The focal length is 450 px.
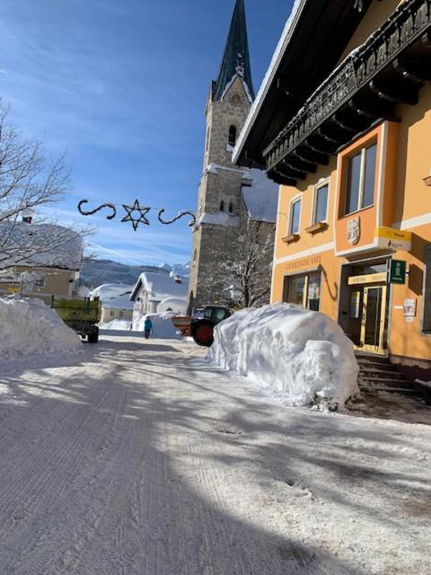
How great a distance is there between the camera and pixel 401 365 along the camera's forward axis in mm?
9781

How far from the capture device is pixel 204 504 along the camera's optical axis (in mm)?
3379

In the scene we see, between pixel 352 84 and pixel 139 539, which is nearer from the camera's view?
pixel 139 539

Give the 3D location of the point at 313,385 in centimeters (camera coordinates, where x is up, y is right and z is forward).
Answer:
(-157, 157, 716)

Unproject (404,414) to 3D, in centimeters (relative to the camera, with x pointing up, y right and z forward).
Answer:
(-210, 313, 742)

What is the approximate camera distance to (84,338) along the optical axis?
22781 mm

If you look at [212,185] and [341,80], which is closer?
[341,80]

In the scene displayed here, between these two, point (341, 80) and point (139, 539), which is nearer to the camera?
point (139, 539)

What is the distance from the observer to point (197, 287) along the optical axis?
1560 inches

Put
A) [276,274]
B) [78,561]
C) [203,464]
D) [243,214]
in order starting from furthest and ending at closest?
[243,214], [276,274], [203,464], [78,561]

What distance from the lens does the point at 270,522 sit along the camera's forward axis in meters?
3.12

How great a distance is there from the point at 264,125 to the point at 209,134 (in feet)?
91.4

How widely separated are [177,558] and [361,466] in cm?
244

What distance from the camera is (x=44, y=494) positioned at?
11.1 ft

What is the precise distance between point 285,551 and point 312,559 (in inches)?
6.6

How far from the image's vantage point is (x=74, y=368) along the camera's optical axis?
33.7 ft

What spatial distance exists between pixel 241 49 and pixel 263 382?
45.3 meters

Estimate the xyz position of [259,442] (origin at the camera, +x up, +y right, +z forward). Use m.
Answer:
(-1.76, 0.50, 5.09)

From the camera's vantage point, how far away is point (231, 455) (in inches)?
181

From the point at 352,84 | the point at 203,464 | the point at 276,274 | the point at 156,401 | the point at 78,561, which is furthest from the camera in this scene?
the point at 276,274

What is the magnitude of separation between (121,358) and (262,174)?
3638cm

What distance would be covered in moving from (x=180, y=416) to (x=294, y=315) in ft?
12.4

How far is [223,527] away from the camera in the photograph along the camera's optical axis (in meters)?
3.03
